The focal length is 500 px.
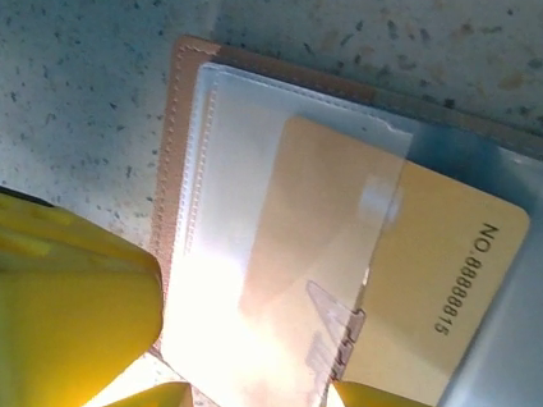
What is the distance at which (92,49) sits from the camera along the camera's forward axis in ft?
0.541

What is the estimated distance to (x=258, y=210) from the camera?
12.3 centimetres

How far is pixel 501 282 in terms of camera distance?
0.094 metres

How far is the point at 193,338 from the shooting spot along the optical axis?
0.146 m

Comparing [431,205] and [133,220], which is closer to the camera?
[431,205]

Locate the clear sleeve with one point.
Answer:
(263,242)

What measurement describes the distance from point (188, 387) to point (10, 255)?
0.037 meters

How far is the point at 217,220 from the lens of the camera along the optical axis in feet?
0.432

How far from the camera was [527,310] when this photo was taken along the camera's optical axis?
92 mm

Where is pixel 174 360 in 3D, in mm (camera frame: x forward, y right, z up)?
(157, -31, -50)

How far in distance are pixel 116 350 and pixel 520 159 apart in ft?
0.272

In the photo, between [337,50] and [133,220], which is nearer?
[337,50]

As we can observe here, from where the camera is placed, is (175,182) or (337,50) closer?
(337,50)

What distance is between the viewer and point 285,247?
4.75 inches

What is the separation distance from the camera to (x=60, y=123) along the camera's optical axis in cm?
18.3

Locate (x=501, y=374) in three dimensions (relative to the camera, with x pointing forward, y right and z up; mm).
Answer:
(97, 44, -33)

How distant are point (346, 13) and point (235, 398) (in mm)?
105

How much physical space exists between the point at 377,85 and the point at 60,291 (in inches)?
3.03
